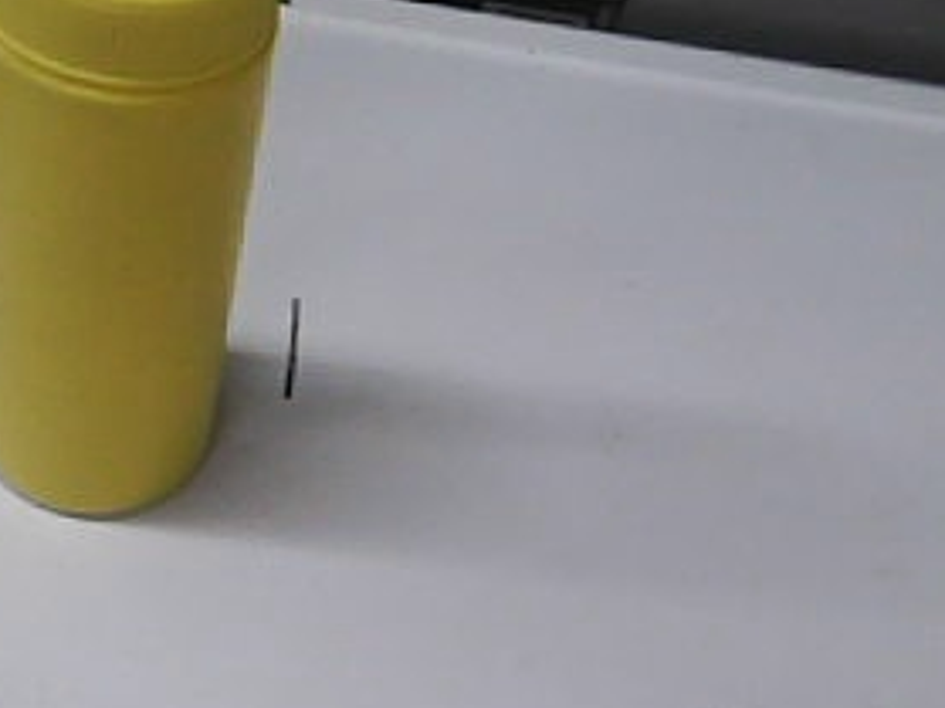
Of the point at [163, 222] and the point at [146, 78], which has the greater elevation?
The point at [146, 78].
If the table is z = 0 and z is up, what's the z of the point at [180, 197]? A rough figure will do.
114 millimeters.
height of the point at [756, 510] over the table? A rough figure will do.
0 millimeters.
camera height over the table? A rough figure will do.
353 millimeters.
